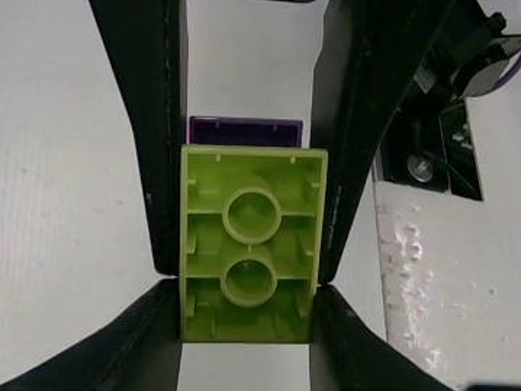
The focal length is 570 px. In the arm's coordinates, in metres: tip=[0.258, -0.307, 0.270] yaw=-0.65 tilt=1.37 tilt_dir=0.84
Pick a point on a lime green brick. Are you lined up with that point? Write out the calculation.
Lime green brick: at (253, 201)
Going straight down, the gripper lands at: (240, 295)
Offset right in the image ≈ -0.008 m (measured parallel to the ground, though from here the point appears right of the landing spot)
Offset up in the image ≈ 0.011 m
Image right, in the arm's axes = (cos(yaw), sin(yaw)) = (cos(-0.65), sin(-0.65)) = (0.796, -0.605)
Image up, in the arm's axes = (-sin(yaw), cos(yaw)) = (0.605, 0.796)
Move = offset right × image right + offset up × image up = -0.008 × (0.796, -0.605) + 0.011 × (0.605, 0.796) = (0.000, 0.014) m
New position = tip + move = (0.258, -0.307) + (0.000, 0.014) = (0.258, -0.293) m
Distance to move = √(0.000² + 0.014²) = 0.014 m
Lined up (within 0.02 m)? 0.014 < 0.02, so yes
